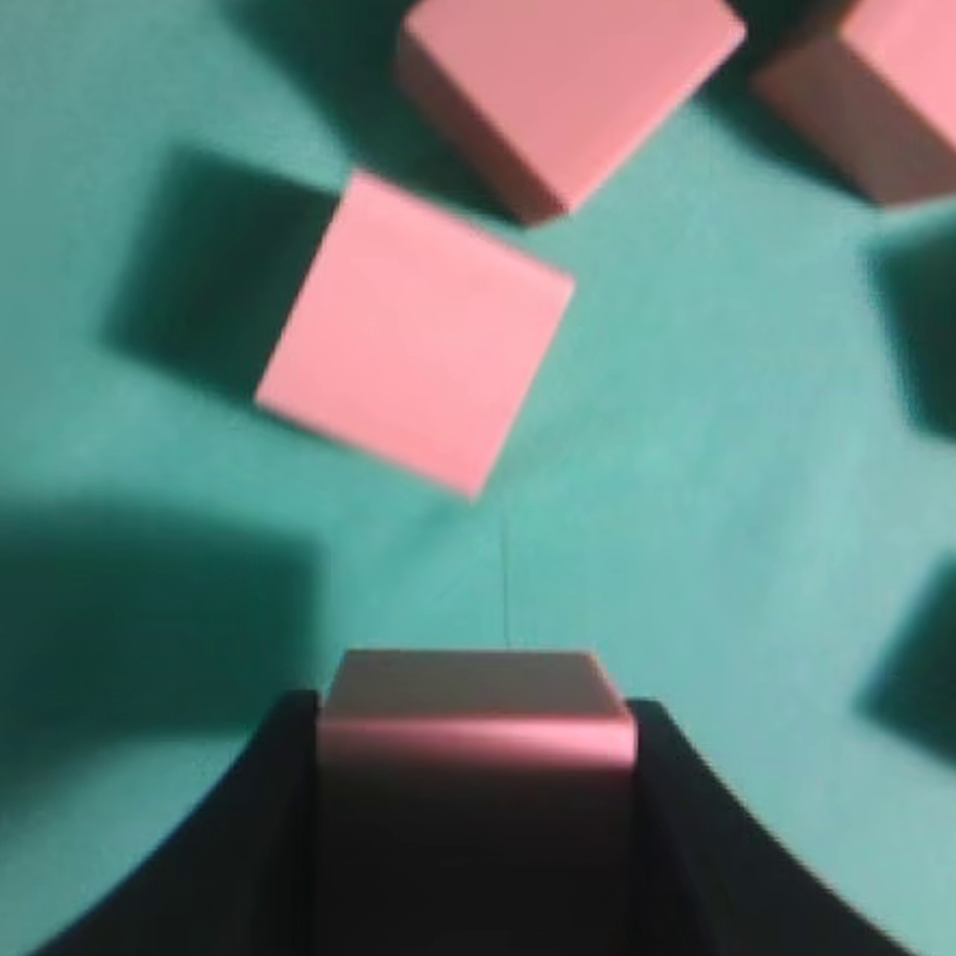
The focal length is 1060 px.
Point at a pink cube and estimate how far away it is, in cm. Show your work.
Position in the image: (418, 332)
Opposite edges: (305, 286), (529, 388)
Span in pixels = sqrt((529 - 305)^2 + (388 - 286)^2) = 246 px
Physical span: about 3.0 cm
Distance = focal length * physical span / span in pixels = 1060 * 3.0 / 246 = 12.9 cm
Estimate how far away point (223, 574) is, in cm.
15.8
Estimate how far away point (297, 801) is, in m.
0.094
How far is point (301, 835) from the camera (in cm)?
8.6
